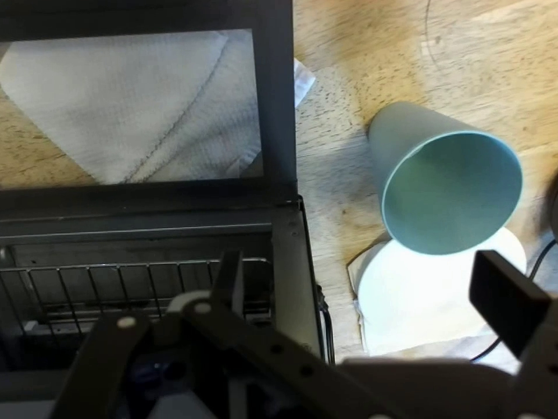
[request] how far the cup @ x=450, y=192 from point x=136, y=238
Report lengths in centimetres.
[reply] 26 cm
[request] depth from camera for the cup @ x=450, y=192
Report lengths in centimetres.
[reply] 31 cm
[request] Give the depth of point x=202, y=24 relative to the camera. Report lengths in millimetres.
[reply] 284 mm
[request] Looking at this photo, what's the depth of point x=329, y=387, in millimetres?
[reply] 78 mm
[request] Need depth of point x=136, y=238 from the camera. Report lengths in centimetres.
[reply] 38 cm
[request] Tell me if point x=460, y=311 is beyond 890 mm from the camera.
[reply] no
